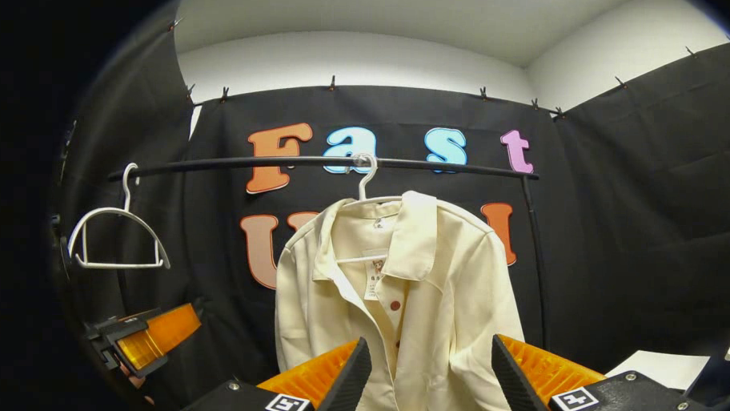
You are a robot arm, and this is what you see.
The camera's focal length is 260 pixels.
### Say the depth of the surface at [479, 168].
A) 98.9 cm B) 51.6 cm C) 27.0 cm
B) 51.6 cm

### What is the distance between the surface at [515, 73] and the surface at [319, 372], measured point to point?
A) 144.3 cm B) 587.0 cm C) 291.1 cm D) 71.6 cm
C) 291.1 cm

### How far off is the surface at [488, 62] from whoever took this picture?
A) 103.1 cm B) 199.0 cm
B) 199.0 cm

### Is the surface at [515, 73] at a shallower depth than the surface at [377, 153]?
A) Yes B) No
B) No

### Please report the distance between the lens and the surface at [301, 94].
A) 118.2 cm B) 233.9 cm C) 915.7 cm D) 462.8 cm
A) 118.2 cm

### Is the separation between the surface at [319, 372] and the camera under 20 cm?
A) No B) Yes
B) Yes

